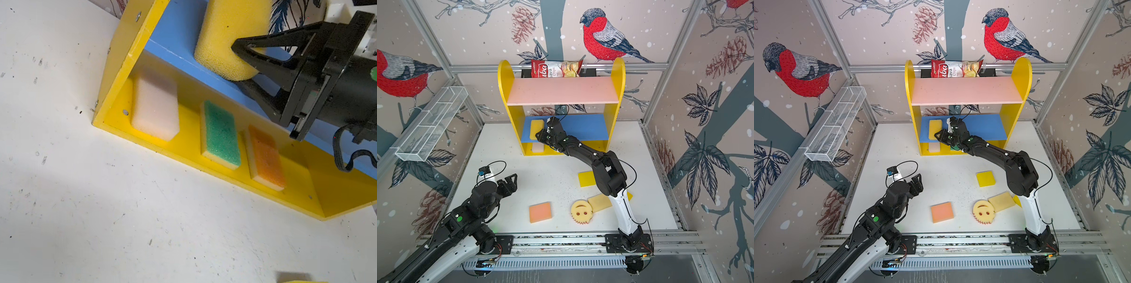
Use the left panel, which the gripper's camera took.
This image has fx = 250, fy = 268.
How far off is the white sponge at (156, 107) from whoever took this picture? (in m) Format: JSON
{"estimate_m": 0.384}
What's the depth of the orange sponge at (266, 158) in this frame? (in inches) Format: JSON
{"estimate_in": 20.1}
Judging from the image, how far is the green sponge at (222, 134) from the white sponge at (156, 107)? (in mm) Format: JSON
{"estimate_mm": 137}
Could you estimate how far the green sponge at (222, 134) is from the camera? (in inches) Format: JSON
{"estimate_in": 18.2}
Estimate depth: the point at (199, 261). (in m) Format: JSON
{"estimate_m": 0.332}
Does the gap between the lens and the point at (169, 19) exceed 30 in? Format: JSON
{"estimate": false}
